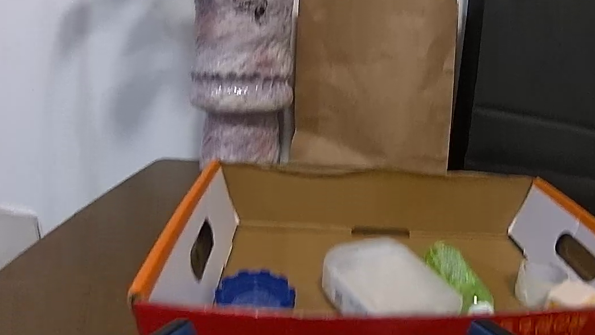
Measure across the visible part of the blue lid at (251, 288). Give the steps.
True size ~ 5.5 cm
Edges: (219, 287), (295, 291)
Apparent size = sqrt((295 - 219)**2 + (291 - 287)**2) = 76 px
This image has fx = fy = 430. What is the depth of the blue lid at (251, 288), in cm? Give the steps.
Depth = focal length * true size / apparent size = 430 * 5.5 / 76 = 31.1 cm
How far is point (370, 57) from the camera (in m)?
0.51
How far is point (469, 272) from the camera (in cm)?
31.1
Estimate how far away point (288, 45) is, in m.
0.51
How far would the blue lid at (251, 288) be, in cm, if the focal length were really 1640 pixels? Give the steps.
Depth = focal length * true size / apparent size = 1640 * 5.5 / 76 = 118.7 cm
